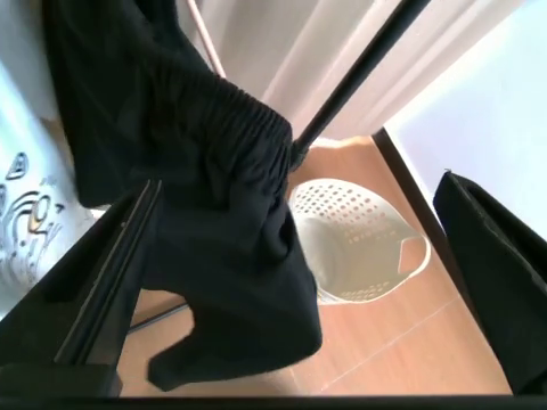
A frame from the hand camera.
**Question:** Could you tell me how far apart the spot at (454, 319) and the spot at (535, 193) really are? Give it in cm. Use a full sentence.
**Answer:** The distance separating the spot at (454, 319) and the spot at (535, 193) is roughly 63 cm.

**Question:** Roughly how far is the spot at (347, 158) from the spot at (426, 123) in the actual scene? Give it in cm. Use a full sentence.
**Answer:** Measured point to point, the spot at (347, 158) and the spot at (426, 123) are 35 cm apart.

**Question:** Let me know the depth of the spot at (454, 319). Give it in cm. Use a full sentence.
**Answer:** Looking through the camera, the spot at (454, 319) is about 156 cm away.

**Question:** Who is nearer to the camera, the spot at (335, 101) or the spot at (544, 146)? Use a full sentence.
**Answer:** Comparing how far the spot at (335, 101) and the spot at (544, 146) are from the camera, the nearer is the spot at (335, 101).

**Question:** Report the depth value at the spot at (426, 123). Give it in cm. Use a full sentence.
**Answer:** From the look of it, the spot at (426, 123) is 151 cm from the camera.

**Question:** Does the spot at (478, 66) appear deeper in the image than the spot at (347, 158)? Answer yes or no.
**Answer:** No.

**Question:** please estimate depth for the spot at (535, 193)
Give it in cm. Use a full sentence.
**Answer:** Looking through the camera, the spot at (535, 193) is about 122 cm away.

**Question:** What is the Euclidean distance between the spot at (478, 66) and the spot at (335, 101)? Give it in cm. Use a full sentence.
**Answer:** The spot at (478, 66) and the spot at (335, 101) are 111 cm apart.

